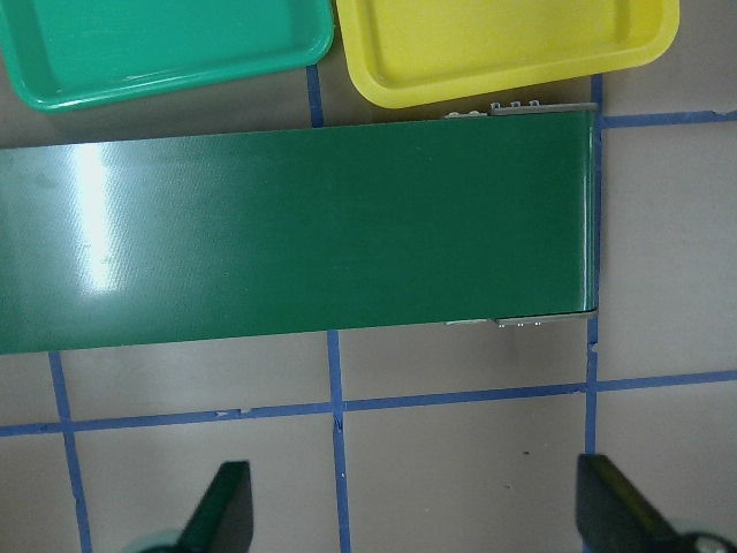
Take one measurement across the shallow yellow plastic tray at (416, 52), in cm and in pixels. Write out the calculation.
Physical span ≈ 24.7 cm
Opposite edges: (346, 54), (661, 54)
Span in the image = 661 - 346 = 315 px
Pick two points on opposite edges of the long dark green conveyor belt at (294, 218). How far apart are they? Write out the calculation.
Physical span ≈ 14.7 cm
Opposite edges: (289, 131), (302, 331)
Span in the image = sqrt((302 - 289)^2 + (331 - 131)^2) = 200 px
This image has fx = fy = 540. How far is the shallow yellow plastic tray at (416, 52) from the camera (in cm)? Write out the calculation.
Depth = focal length * physical span / span in the image = 540 * 24.7 / 315 = 42.3 cm
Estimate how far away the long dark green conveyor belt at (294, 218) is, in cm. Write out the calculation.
Depth = focal length * physical span / span in the image = 540 * 14.7 / 200 = 39.7 cm
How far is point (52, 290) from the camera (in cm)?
39.3
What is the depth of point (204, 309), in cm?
39.9
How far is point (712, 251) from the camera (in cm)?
48.2
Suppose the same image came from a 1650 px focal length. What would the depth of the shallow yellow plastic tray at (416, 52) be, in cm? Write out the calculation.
Depth = focal length * physical span / span in the image = 1650 * 24.7 / 315 = 129.4 cm
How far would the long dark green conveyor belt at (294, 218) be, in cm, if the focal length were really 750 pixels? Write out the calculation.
Depth = focal length * physical span / span in the image = 750 * 14.7 / 200 = 55.1 cm
